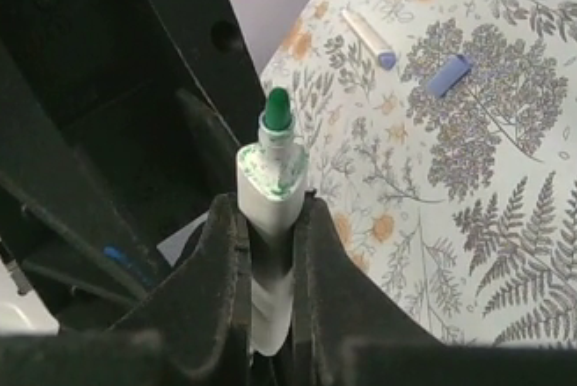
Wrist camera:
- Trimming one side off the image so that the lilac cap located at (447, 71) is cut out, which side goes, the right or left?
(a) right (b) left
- a
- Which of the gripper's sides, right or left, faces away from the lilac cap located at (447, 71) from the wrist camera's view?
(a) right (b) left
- b
